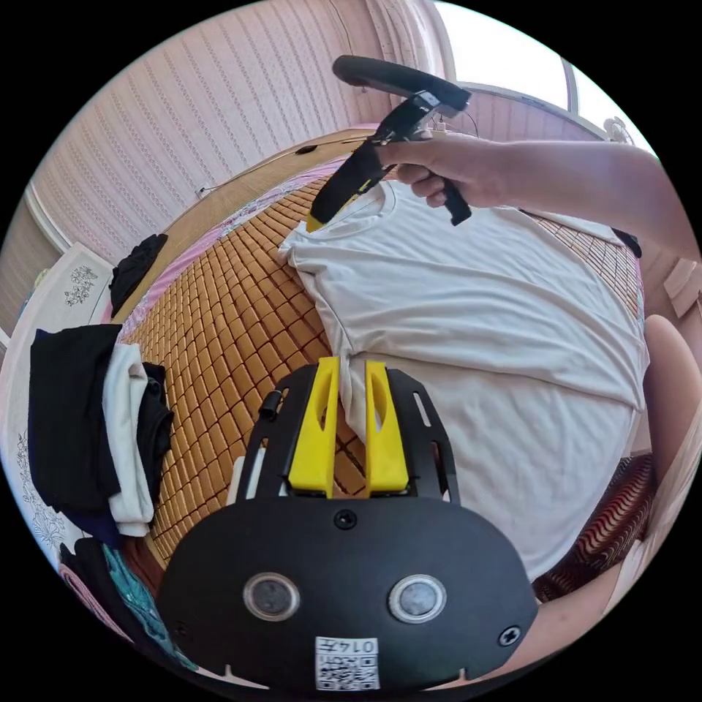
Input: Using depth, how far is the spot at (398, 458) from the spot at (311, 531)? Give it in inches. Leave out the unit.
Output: 1.5
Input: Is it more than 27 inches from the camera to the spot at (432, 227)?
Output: no
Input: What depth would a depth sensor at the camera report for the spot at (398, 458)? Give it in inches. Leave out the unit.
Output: 2.7
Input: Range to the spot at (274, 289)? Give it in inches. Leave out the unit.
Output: 12.2
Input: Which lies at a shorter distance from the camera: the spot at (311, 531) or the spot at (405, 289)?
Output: spot at (311, 531)
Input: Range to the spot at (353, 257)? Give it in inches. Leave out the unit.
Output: 11.9
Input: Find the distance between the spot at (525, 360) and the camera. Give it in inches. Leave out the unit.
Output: 7.4
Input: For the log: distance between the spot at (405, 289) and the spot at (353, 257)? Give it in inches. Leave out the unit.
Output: 4.2
